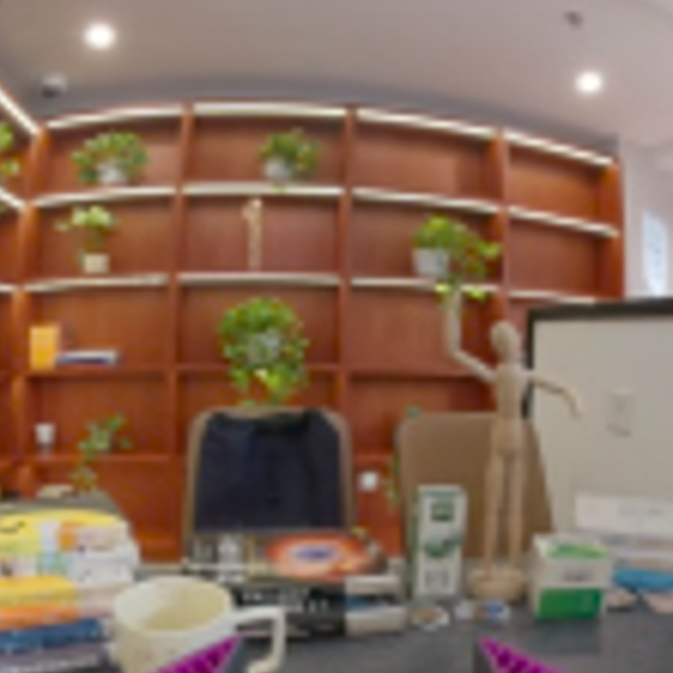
Give me the range from the camera to the black chair seen at 269,475.
A. 187 cm B. 308 cm C. 113 cm
=> C
Quick one: depth of the point at 415,451?
A. 46 cm B. 74 cm C. 119 cm
=> C
Which one is closer up, the point at 63,663 or the point at 488,312?
A. the point at 63,663 B. the point at 488,312
=> A
How far is the point at 651,118 from me, looking through this camera?
A. 507 cm B. 242 cm
=> B
please estimate depth for the point at 385,39
A. 1393 cm B. 213 cm C. 745 cm D. 399 cm
=> B
In this picture, how far from the camera is the point at 651,348?
A. 102 cm B. 47 cm
=> A
